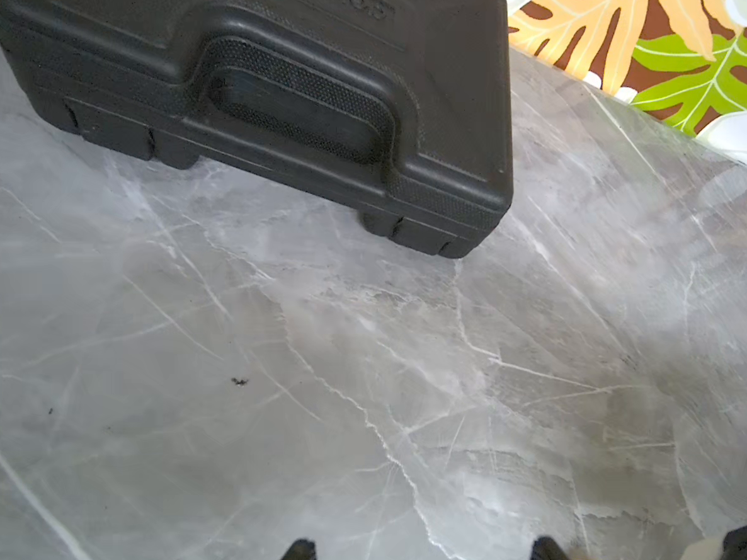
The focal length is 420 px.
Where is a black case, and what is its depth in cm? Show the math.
Position in the image: (313, 67)
Edges: (32, 104), (509, 104)
Size in the image = 509 − 32 = 477 px
True size ≈ 23.4 cm
Depth = focal length × true size ÷ size in the image = 420 × 23.4 ÷ 477 = 20.6 cm
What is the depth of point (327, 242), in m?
0.24
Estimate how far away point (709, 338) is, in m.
0.37
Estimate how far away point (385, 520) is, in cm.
20.4
